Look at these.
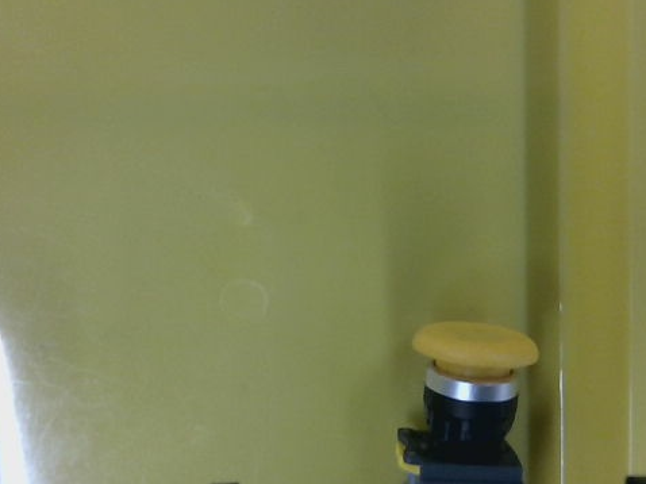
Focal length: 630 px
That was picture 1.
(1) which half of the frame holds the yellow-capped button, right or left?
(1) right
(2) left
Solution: 1
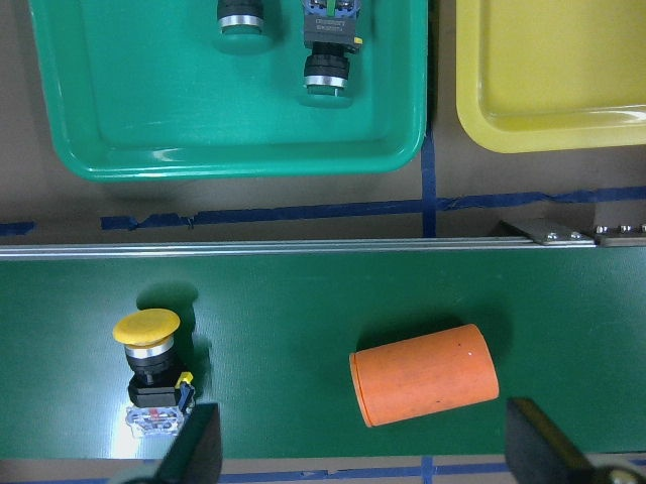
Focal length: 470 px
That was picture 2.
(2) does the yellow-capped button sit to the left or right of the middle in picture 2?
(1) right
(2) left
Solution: 2
